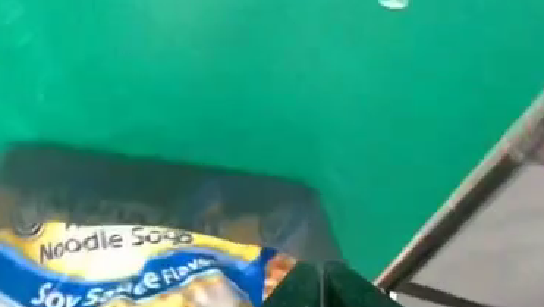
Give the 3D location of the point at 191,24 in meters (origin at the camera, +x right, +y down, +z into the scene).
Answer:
(-0.034, -0.054, 0.208)

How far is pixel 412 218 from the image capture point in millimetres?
292

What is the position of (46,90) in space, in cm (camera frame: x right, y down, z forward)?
(-10.4, -2.9, 22.2)

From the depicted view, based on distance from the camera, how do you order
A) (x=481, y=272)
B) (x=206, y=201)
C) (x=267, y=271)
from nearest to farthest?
(x=267, y=271), (x=206, y=201), (x=481, y=272)

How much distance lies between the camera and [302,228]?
9.00 inches

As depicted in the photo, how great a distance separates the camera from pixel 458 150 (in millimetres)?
262

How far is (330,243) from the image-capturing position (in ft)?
0.754

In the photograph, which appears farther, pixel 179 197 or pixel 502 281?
pixel 502 281

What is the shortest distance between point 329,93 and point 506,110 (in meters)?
0.096

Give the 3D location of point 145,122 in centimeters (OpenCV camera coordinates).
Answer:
(-6.2, -1.5, 23.6)

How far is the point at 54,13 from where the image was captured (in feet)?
0.659

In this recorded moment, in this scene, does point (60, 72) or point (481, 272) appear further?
point (481, 272)

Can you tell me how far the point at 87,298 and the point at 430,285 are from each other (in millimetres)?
1533

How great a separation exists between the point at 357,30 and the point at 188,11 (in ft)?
0.241

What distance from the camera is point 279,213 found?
0.234 m

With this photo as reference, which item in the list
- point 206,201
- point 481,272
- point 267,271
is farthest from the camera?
point 481,272

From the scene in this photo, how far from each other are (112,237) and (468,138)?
188 mm

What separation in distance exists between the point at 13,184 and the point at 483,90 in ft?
0.753

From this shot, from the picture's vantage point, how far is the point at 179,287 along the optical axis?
7.46 inches

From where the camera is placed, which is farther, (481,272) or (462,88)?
(481,272)

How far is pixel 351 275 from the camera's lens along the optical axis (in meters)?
0.094

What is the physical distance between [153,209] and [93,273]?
1.56 inches

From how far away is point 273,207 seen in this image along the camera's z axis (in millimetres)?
237
